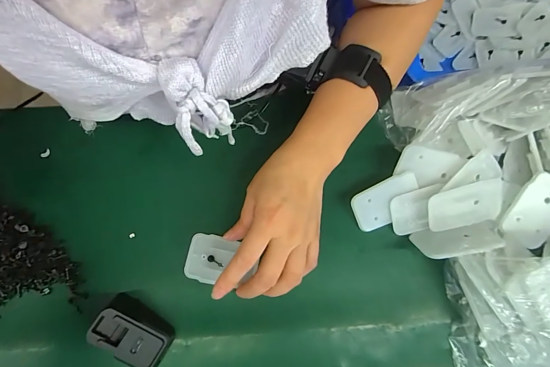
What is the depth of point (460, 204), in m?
0.274
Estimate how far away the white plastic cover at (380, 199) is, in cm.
29.0
